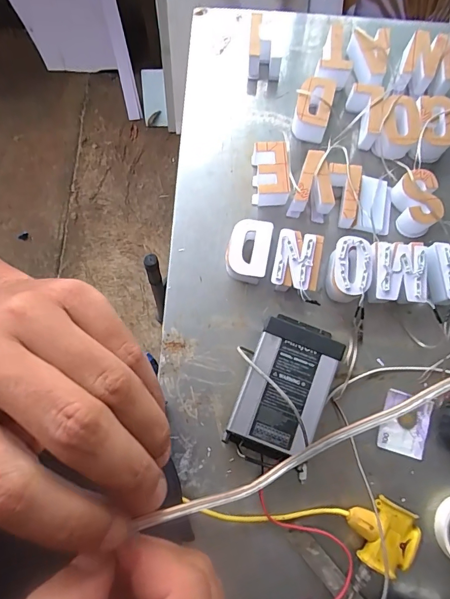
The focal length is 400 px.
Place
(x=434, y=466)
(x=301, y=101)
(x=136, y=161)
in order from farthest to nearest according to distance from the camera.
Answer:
(x=136, y=161) → (x=301, y=101) → (x=434, y=466)

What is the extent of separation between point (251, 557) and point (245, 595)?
0.148 feet

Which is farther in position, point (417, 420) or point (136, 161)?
point (136, 161)

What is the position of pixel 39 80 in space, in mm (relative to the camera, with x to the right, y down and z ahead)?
(-732, -865, 1584)

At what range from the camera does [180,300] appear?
595 mm

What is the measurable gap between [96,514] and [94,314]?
0.230 feet

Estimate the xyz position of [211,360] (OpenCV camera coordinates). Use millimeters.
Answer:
(-19, 88, 575)

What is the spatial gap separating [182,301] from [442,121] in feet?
1.60

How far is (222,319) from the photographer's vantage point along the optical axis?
23.01 inches

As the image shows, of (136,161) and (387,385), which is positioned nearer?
(387,385)

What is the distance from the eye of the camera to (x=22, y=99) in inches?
61.42

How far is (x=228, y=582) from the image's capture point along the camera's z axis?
516 millimetres

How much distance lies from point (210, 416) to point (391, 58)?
0.70 m

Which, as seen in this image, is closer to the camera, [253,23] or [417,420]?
[417,420]

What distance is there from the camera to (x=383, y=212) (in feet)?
1.97

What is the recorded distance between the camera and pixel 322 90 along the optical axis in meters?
0.62

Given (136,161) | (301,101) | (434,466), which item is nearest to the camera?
(434,466)

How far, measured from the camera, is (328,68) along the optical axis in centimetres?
63.0

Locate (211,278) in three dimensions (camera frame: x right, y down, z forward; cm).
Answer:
(-1.9, -3.1, 59.8)

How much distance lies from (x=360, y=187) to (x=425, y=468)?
1.376 ft

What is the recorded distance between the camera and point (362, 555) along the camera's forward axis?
50.0cm

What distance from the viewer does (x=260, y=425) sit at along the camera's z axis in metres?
0.51

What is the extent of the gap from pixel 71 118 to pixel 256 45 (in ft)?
3.85
